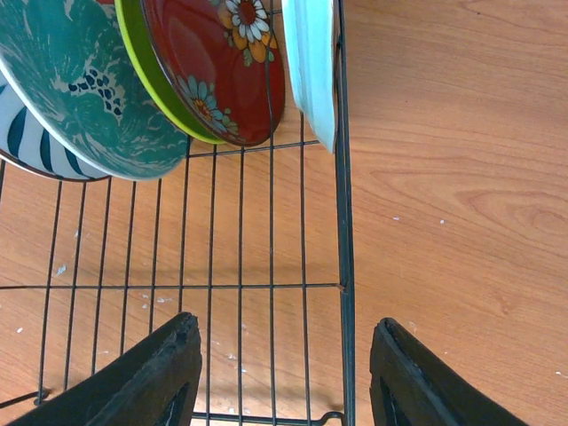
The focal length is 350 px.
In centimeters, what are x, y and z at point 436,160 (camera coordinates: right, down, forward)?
(12.7, -4.3, 28.8)

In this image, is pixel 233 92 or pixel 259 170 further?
pixel 259 170

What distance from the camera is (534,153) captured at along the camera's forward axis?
27.3cm

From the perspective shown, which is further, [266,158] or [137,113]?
[266,158]

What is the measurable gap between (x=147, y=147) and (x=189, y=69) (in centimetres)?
7.5

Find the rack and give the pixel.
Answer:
[344,248]

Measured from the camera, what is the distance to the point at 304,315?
0.938 ft

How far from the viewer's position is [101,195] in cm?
34.8

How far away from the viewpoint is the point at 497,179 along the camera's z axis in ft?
0.905

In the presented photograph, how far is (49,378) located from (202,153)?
0.845 feet

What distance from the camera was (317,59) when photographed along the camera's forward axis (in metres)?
0.153

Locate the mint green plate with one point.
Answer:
(311, 62)

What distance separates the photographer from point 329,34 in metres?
0.145

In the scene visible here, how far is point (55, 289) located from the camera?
340mm

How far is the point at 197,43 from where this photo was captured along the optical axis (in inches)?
9.60

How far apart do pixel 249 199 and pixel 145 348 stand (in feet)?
0.818

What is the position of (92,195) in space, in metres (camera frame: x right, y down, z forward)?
(-0.194, -0.016, 0.350)

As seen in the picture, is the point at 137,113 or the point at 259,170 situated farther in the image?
the point at 259,170

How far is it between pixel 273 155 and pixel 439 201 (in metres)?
0.147
